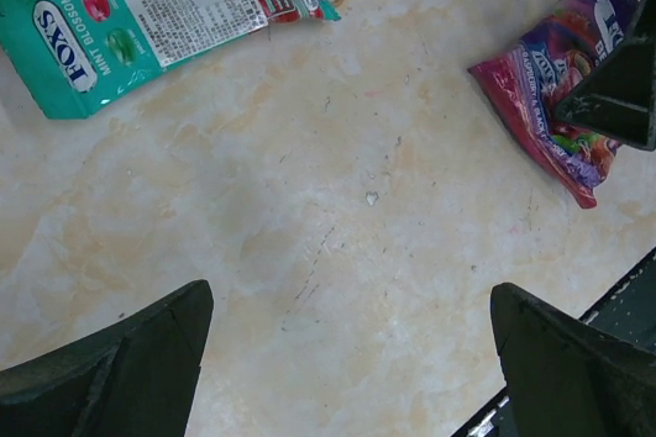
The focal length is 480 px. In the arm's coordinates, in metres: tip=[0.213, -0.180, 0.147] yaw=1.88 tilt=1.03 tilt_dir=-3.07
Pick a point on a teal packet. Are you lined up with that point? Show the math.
Teal packet: at (93, 16)
Going straight down, the gripper lands at: (266, 293)
Error right in the picture ≈ -0.091 m
Error up in the picture ≈ 0.129 m
Picture right, in the arm's axes = (cos(yaw), sin(yaw)) = (cos(1.88), sin(1.88)) = (-0.304, 0.953)
Picture up, in the arm's axes = (-sin(yaw), cos(yaw)) = (-0.953, -0.304)
Move = error right × picture right + error up × picture up = -0.091 × (-0.304, 0.953) + 0.129 × (-0.953, -0.304) = (-0.095, -0.126) m
New position = tip + move = (0.213, -0.180) + (-0.095, -0.126) = (0.118, -0.306) m
Distance to move = √((-0.095)² + (-0.126)²) = 0.158 m
Lined up (within 0.02 m)? 0.158 ≥ 0.02, so no
